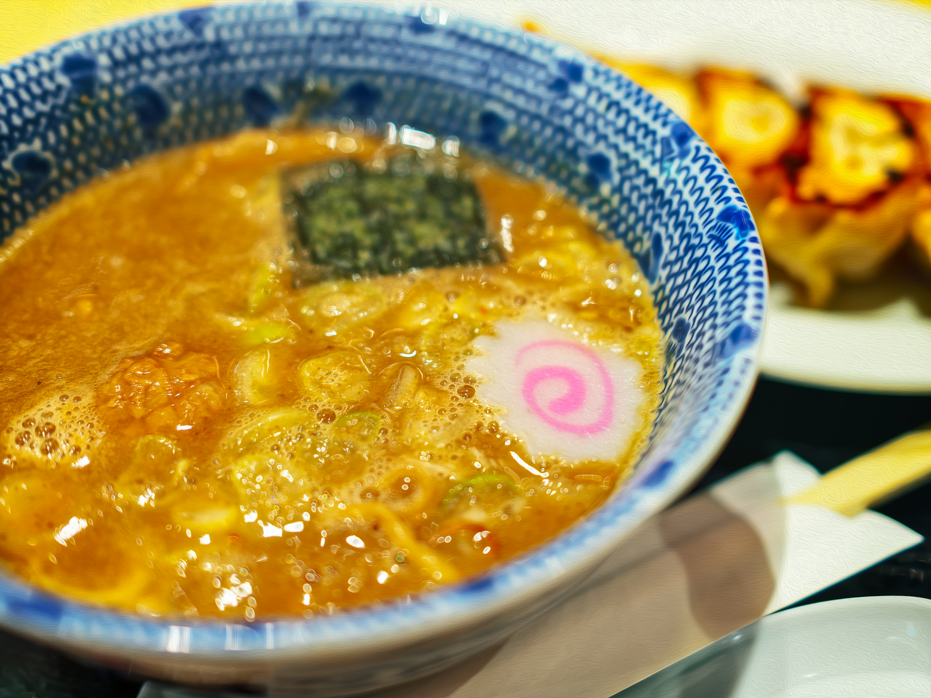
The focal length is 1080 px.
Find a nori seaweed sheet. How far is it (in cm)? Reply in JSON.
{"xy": [386, 216], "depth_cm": 23.3}
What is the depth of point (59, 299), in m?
0.210
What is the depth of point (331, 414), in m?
0.192
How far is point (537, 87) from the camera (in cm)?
22.4
